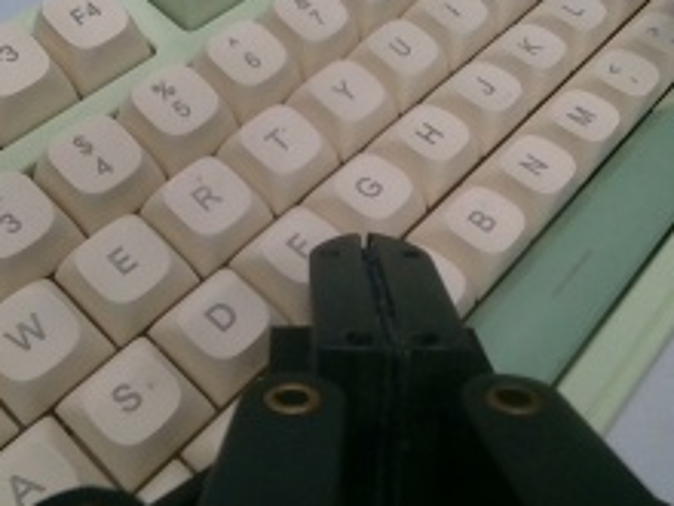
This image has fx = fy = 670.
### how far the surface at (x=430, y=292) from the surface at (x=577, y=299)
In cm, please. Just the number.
4.8

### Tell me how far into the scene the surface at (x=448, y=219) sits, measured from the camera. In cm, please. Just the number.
12.4

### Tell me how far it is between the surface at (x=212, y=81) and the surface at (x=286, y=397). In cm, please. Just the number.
8.1

